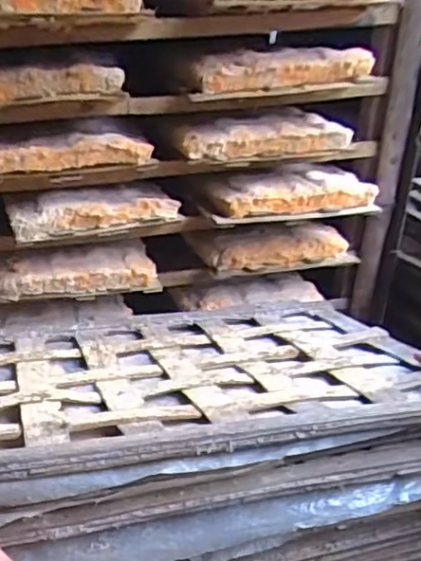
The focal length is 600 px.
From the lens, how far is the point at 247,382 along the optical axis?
576mm

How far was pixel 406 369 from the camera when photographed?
0.595 m

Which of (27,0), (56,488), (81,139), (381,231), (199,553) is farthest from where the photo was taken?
(381,231)

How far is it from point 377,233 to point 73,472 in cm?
70.3

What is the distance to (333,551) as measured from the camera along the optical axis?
52.3 cm

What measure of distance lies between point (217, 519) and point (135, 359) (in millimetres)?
226

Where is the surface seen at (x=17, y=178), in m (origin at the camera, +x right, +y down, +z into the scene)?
(-0.240, -0.120, 0.760)

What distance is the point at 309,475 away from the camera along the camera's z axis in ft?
1.553

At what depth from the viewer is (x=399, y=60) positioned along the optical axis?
0.905 m

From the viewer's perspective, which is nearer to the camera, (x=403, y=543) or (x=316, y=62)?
(x=403, y=543)

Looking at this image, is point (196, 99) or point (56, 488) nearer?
point (56, 488)

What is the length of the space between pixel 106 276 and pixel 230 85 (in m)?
0.277

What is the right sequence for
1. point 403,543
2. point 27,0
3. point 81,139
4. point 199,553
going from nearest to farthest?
point 199,553, point 403,543, point 27,0, point 81,139

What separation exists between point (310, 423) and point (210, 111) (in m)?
0.504

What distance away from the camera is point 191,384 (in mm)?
566

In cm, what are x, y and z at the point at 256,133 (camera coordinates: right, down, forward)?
(5.2, -17.3, 82.9)

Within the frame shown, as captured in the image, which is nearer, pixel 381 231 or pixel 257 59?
pixel 257 59

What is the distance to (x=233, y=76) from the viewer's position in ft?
2.671

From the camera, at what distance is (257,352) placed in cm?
65.2

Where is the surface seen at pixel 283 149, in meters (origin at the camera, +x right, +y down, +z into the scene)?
(0.088, -0.156, 0.851)

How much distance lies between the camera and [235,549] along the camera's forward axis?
461 millimetres

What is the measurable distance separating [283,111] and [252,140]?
94mm

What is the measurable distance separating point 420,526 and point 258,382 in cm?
20.3
